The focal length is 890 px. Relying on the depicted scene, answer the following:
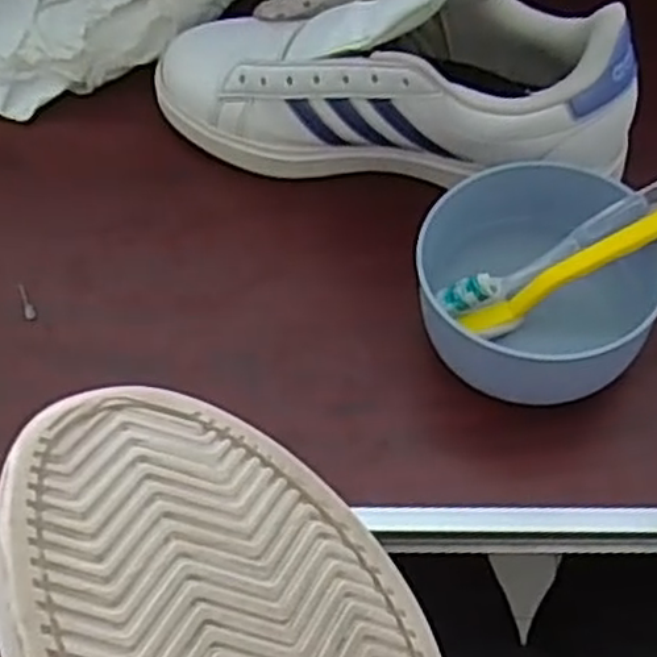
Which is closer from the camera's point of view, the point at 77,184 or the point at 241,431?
the point at 241,431

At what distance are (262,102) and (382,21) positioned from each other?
0.272 ft

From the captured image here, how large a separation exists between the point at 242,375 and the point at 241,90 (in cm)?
14.8

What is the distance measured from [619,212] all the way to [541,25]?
111 millimetres

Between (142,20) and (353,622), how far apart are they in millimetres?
400

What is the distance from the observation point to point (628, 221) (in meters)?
0.40

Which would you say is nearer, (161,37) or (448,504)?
(448,504)

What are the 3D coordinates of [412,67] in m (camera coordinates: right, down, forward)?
(0.038, -0.118, 0.410)

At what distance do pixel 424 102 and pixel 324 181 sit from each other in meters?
0.09

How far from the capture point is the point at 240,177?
1.639 feet

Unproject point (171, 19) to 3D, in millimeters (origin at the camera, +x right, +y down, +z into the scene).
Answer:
(-90, -178, 530)

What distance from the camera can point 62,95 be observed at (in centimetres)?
53.1

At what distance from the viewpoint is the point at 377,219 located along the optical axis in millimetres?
475

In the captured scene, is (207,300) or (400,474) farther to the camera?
(207,300)

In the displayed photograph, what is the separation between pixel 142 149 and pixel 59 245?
0.08 metres

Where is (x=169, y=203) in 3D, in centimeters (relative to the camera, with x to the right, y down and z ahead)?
(-8.7, -6.8, 49.4)

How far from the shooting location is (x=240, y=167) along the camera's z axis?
50.2 centimetres

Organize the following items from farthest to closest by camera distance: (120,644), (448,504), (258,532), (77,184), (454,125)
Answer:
(77,184) > (454,125) > (448,504) > (258,532) > (120,644)

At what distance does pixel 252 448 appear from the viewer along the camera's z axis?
0.25 meters

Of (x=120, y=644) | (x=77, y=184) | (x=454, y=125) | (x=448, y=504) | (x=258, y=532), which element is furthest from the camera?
(x=77, y=184)

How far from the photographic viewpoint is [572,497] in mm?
384

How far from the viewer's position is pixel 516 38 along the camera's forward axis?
46.0 cm

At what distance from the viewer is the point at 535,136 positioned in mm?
428
